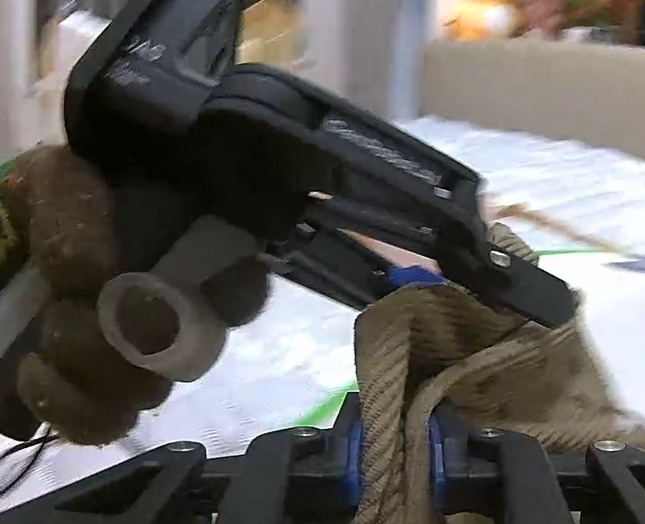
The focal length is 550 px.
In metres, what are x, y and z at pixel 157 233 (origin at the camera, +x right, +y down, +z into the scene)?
(-0.050, -0.009, 0.160)

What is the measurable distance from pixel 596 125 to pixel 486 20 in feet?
2.445

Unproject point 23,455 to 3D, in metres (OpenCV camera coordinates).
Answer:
(-0.211, 0.129, 0.320)

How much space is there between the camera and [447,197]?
14.0 centimetres

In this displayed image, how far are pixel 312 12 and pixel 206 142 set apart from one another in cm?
270.4

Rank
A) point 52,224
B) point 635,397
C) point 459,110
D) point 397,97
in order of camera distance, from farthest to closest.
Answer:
point 397,97
point 459,110
point 635,397
point 52,224

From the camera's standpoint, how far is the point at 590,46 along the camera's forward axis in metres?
1.401

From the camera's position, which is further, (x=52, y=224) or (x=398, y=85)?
(x=398, y=85)

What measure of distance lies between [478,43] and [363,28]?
0.995m

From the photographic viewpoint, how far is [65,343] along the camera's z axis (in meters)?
0.155

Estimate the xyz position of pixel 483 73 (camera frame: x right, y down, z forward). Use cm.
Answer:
(54.8, -66.4, 176.5)

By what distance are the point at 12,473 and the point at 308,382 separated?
0.746 ft

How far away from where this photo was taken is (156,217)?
0.160 metres

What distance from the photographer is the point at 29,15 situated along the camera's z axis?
1.936 meters

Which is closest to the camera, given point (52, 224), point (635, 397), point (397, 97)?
point (52, 224)

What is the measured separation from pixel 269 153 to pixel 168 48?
0.045 m

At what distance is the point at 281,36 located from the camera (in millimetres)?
584

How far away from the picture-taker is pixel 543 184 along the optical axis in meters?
1.006

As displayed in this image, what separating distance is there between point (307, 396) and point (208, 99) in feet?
0.932

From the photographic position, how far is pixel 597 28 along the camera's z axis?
1.523m

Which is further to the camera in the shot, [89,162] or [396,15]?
[396,15]

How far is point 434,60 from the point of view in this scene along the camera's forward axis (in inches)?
77.18
